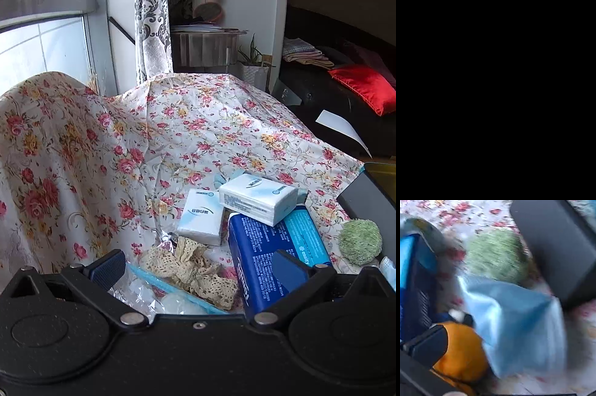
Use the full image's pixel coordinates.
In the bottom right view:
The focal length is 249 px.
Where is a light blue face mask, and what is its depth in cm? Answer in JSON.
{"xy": [520, 320], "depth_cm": 16.6}
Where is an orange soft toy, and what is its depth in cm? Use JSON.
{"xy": [460, 353], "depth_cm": 16.7}
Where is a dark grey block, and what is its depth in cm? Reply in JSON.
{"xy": [563, 240], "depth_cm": 21.3}
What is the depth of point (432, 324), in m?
0.228
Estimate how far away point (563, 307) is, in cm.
21.3
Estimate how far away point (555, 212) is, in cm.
22.5
